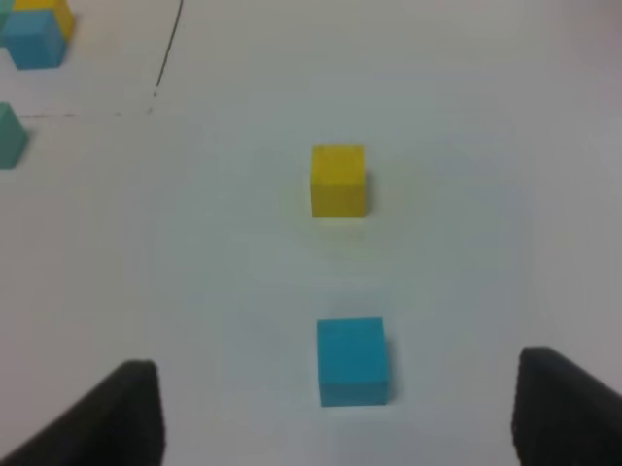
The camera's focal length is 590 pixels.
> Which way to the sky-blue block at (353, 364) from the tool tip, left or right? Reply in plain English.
The sky-blue block at (353, 364) lies to the gripper's right.
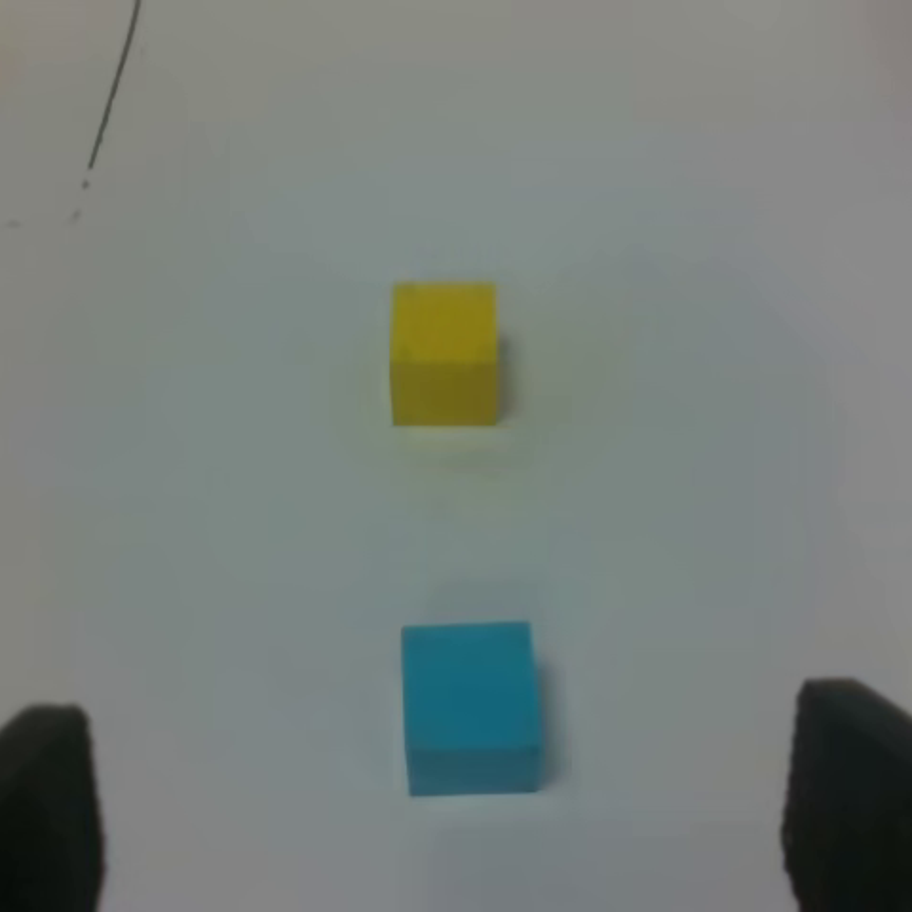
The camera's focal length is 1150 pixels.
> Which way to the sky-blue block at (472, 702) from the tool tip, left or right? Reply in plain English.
The sky-blue block at (472, 702) lies to the gripper's right.
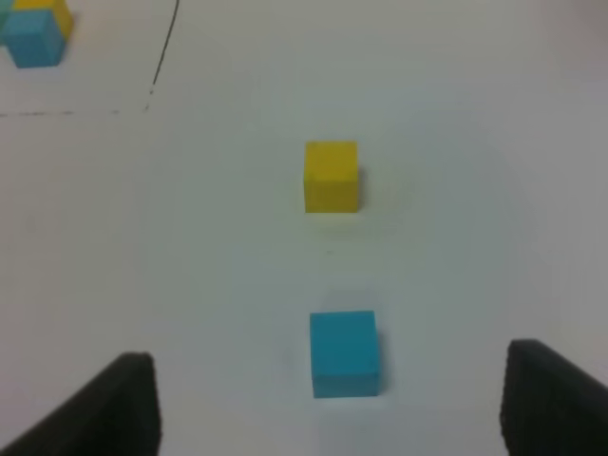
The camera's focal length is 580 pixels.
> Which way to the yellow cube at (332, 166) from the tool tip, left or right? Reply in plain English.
The yellow cube at (332, 166) lies to the gripper's right.
